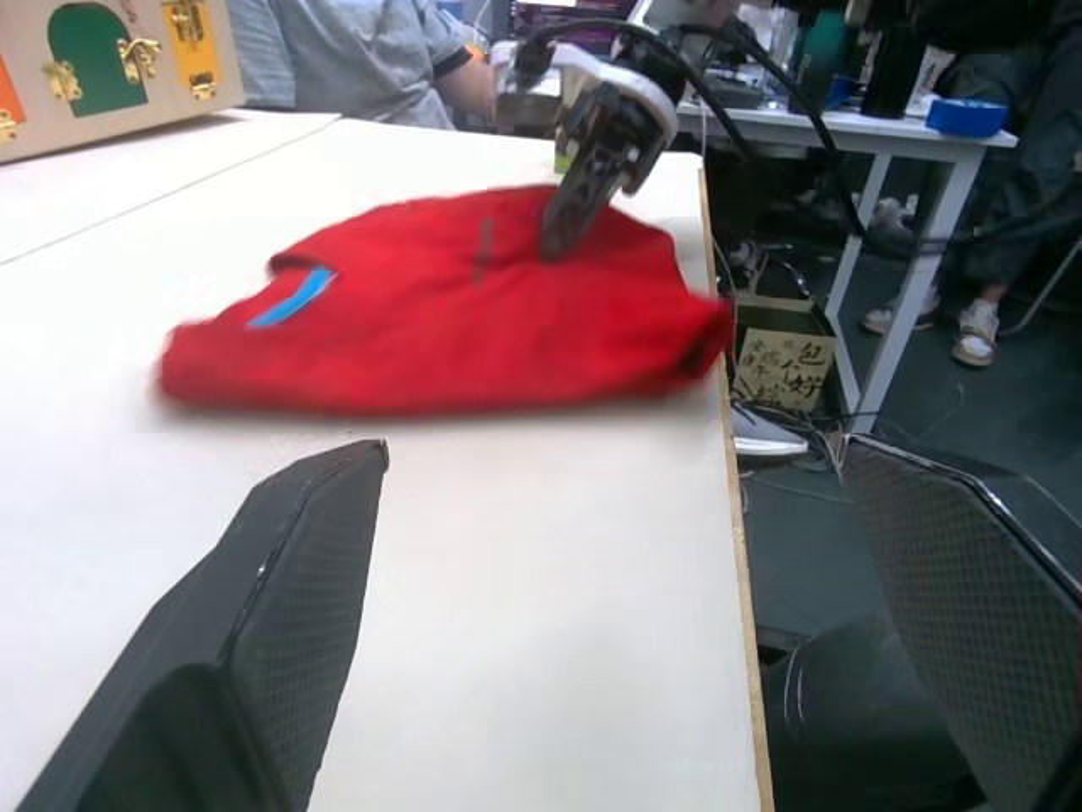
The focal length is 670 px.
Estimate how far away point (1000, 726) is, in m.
0.067
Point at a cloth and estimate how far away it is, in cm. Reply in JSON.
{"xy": [423, 305], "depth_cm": 31.4}
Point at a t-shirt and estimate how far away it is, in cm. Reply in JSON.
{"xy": [350, 58], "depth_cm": 90.0}
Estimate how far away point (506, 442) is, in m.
0.244
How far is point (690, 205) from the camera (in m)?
0.519
